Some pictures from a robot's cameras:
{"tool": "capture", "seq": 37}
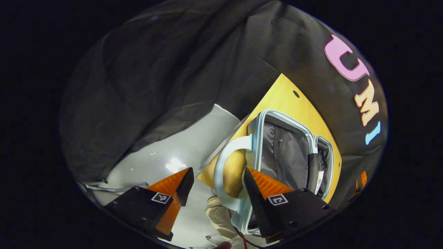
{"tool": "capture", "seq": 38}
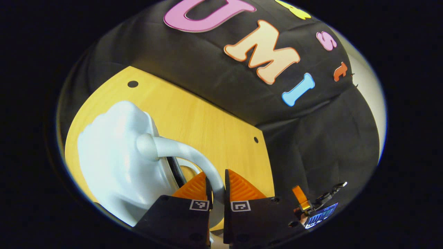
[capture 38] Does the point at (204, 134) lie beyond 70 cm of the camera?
No

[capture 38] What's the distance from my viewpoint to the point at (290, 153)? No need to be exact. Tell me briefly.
Close to 79 cm.

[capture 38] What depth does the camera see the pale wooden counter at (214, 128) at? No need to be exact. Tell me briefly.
The depth is 58 cm.

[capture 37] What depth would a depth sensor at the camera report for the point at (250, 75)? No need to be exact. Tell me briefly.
I'd estimate 65 cm.

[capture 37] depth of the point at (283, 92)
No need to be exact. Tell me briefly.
Around 44 cm.

